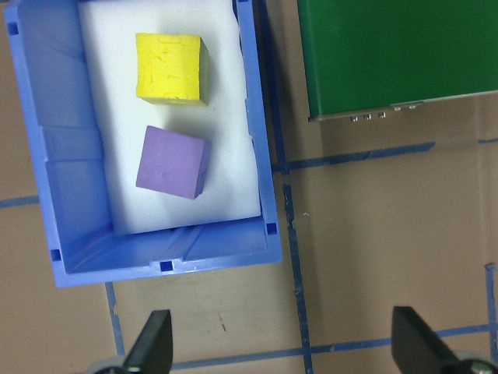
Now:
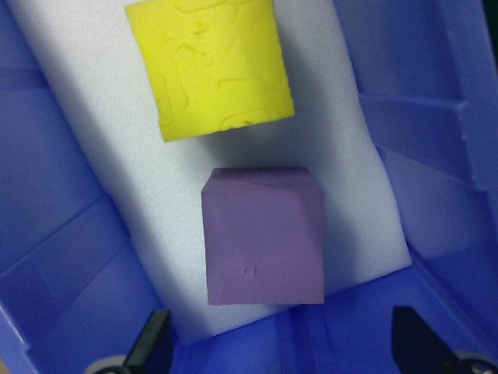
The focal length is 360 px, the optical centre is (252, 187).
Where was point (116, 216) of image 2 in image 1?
[99, 141]
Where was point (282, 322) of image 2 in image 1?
[178, 230]
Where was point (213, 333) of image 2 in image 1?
[135, 230]
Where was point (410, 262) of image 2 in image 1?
[260, 214]
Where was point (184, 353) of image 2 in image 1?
[114, 237]
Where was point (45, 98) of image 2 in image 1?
[82, 67]
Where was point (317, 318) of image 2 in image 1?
[198, 230]
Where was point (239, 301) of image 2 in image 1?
[151, 186]
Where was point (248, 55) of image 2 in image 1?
[184, 68]
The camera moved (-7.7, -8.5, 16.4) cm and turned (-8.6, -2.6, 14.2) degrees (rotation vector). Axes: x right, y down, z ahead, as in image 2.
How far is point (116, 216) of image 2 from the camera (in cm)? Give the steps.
Same point in image 1: (99, 141)
Lens distortion: small
Corrected for the turn = (99, 141) rotated by (8.6, 2.6, -14.2) degrees = (101, 124)
Shift in y = 124 - 216 = -92 px
Pixels from centre = 124 - 187 = -63 px
Depth = (focal length * move down - pixels from centre * move ahead) / shift = (360 * (-8.5) - (-63) * 16.4) / (-92) = (-3060 - (-1033.2)) / (-92) = -2026.8 / (-92) = 22.0 cm
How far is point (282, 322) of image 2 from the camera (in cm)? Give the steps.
Same point in image 1: (178, 230)
Lens distortion: small
Corrected for the turn = (178, 230) rotated by (8.6, 2.6, -14.2) degrees = (201, 191)
Shift in y = 191 - 322 = -131 px
Pixels from centre = 191 - 187 = 4 px
Depth = (focal length * move down - pixels from centre * move ahead) / shift = (360 * (-8.5) - 4 * 16.4) / (-131) = (-3060 - 65.6) / (-131) = -3125.6 / (-131) = 23.9 cm
